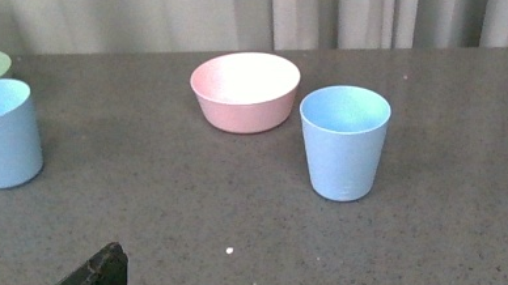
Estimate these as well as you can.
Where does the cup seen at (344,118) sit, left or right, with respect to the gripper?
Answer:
right
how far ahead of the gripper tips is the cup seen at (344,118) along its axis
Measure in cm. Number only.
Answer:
35.3
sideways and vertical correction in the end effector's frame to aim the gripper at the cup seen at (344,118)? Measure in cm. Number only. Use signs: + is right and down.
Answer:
[3.5, 15.7]
